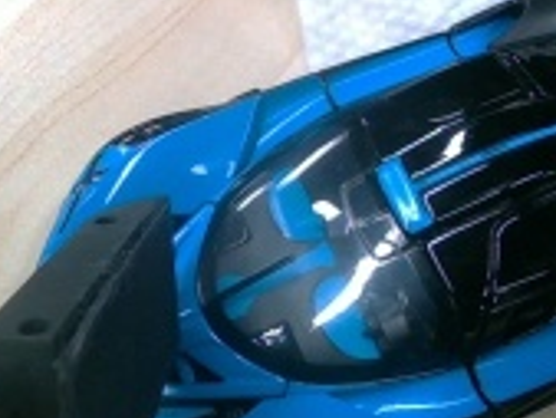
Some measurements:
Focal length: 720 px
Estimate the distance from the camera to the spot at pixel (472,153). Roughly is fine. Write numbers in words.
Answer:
ten centimetres
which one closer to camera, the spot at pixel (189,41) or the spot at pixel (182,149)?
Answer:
the spot at pixel (182,149)
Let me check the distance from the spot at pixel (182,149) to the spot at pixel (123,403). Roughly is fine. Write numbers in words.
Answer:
five centimetres
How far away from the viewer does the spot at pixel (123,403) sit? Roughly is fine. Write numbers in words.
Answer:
seven centimetres
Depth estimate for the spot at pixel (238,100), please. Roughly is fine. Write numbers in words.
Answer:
twelve centimetres
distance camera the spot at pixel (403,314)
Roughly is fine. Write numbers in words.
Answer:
ten centimetres
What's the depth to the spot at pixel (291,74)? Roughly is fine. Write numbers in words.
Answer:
fifteen centimetres
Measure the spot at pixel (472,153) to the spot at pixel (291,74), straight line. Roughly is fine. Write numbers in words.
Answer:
six centimetres
